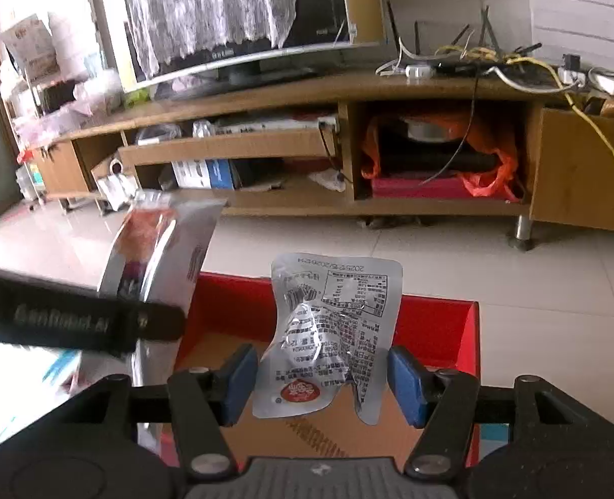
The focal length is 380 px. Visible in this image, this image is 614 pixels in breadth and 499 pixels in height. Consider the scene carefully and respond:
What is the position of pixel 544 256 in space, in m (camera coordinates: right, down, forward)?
(0.551, 0.010, 0.751)

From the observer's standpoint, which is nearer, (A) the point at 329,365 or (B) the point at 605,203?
(A) the point at 329,365

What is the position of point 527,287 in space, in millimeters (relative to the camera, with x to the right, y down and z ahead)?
(458, 75, 685)

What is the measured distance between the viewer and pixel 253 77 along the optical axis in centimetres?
102.2

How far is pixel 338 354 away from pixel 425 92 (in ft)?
2.171

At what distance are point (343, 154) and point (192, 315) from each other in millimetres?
538

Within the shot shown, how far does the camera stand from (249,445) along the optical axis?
23.4 centimetres

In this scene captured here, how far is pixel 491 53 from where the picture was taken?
2.381 feet

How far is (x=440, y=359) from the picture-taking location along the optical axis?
0.994 feet

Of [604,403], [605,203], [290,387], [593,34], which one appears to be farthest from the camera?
[593,34]

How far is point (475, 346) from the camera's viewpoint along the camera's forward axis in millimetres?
227

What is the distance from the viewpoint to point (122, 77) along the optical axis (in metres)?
1.102

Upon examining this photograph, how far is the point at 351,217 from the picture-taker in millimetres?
1016

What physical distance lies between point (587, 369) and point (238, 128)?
2.862ft

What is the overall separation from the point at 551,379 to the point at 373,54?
934 millimetres

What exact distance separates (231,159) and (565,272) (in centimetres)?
87.3

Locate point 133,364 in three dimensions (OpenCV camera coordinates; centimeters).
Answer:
(-8.2, 5.3, 15.8)

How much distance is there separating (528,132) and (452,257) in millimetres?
329

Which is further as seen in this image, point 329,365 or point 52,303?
point 329,365

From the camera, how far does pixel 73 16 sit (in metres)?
1.215

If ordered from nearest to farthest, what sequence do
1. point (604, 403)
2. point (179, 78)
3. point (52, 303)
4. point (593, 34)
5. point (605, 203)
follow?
point (52, 303) < point (604, 403) < point (605, 203) < point (593, 34) < point (179, 78)

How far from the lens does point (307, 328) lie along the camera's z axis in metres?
0.141

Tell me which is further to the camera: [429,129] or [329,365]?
[429,129]
